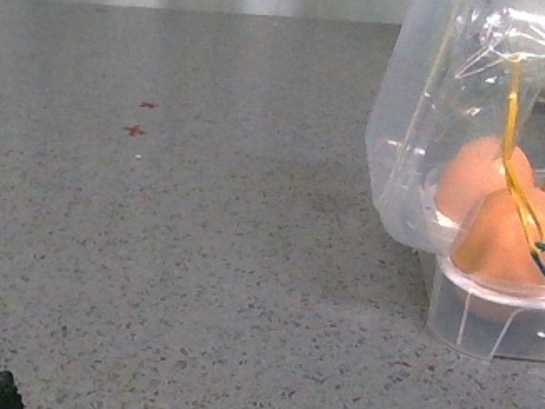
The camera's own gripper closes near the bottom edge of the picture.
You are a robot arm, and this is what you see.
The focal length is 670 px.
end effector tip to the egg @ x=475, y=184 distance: 18.5 centimetres
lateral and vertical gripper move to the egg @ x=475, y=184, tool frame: 8.6 centimetres to the right, 3.5 centimetres down
